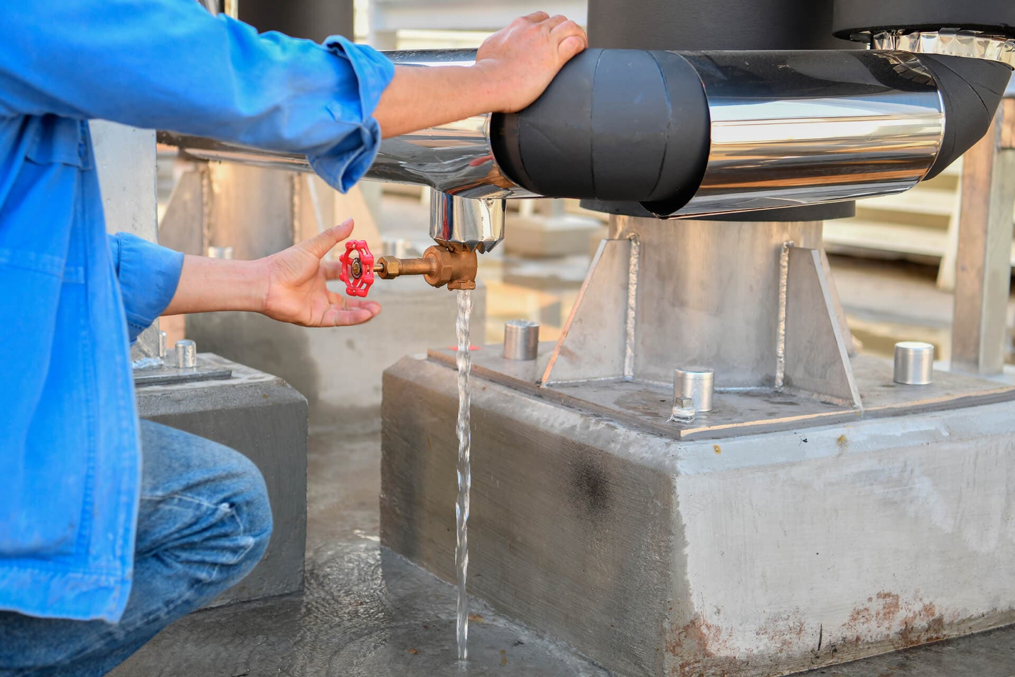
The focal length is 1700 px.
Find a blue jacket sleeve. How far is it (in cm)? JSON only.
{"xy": [144, 278], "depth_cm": 245.0}
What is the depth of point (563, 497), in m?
3.079
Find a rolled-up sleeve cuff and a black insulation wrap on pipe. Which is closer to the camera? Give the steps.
Rolled-up sleeve cuff: pixel (350, 111), depth ≈ 216.6 cm
Black insulation wrap on pipe: pixel (610, 130), depth ≈ 252.3 cm
Comparison: 216.6 < 252.3
Answer: rolled-up sleeve cuff
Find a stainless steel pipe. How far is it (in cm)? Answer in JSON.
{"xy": [403, 153], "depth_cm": 275.9}
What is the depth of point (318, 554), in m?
3.630
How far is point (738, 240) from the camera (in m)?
3.236
